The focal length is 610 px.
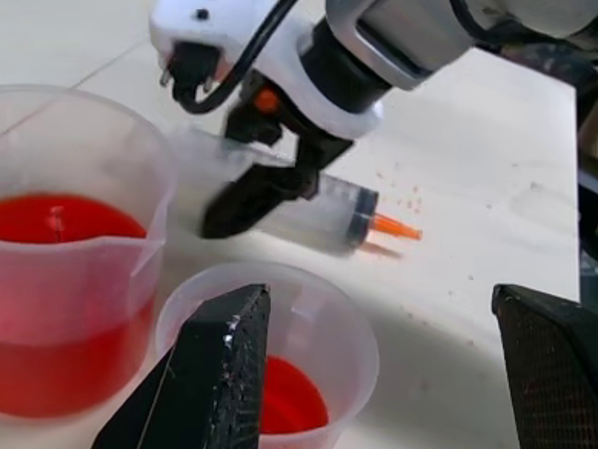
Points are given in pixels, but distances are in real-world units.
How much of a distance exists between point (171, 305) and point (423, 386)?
0.16 m

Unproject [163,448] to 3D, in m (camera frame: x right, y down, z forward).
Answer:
(-0.014, 0.023, 0.062)

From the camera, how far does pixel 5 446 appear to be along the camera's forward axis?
0.794 feet

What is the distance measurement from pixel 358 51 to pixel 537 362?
0.20 m

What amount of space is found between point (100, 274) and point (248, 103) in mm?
129

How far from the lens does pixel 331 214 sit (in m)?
0.36

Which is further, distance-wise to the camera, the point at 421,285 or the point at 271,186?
the point at 421,285

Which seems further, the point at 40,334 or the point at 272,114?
the point at 272,114

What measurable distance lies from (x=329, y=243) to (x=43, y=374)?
0.638 feet

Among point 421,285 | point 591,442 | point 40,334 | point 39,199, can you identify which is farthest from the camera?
point 421,285

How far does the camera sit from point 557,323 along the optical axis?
3.02 inches

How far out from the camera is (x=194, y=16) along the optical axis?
0.27 meters

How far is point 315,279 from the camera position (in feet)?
0.76

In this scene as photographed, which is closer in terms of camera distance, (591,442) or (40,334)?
(591,442)

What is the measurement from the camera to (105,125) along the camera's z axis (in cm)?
25.5

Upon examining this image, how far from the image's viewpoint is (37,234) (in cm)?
26.2

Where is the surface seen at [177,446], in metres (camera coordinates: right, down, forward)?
(-0.013, 0.023, 0.062)

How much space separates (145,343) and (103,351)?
0.106 ft

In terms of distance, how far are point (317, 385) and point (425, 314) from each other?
0.13 metres

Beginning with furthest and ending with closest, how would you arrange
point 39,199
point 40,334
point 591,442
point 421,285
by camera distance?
point 421,285
point 39,199
point 40,334
point 591,442

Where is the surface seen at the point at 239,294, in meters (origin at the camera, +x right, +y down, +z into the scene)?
(-0.009, 0.011, 0.092)

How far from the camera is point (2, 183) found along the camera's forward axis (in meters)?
0.26

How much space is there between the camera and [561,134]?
0.60 metres
